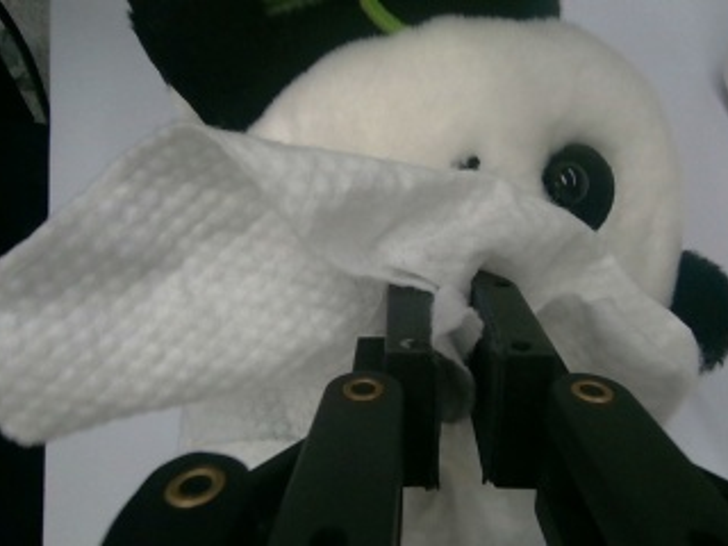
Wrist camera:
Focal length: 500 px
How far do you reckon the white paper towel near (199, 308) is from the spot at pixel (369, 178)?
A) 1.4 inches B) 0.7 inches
A) 1.4 inches

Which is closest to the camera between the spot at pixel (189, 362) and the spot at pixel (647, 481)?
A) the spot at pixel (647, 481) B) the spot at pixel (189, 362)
A) the spot at pixel (647, 481)

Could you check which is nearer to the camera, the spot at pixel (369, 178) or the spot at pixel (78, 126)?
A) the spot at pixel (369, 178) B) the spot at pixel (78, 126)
A) the spot at pixel (369, 178)

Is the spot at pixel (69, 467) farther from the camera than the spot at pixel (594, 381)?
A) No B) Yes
B) Yes

